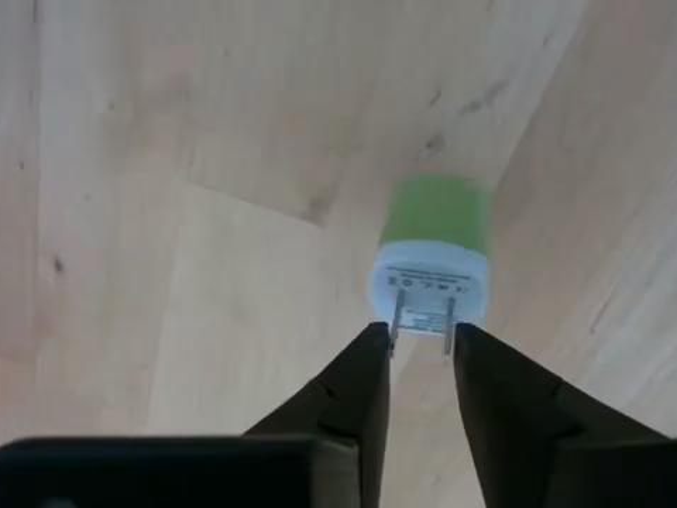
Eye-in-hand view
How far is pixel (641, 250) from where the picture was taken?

I'd say 14.3 cm.

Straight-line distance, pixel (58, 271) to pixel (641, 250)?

Roughly 20.2 cm in a straight line.

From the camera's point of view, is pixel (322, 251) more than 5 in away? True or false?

True

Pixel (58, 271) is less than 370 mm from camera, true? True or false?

True

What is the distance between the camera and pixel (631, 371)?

16.9 cm from the camera.

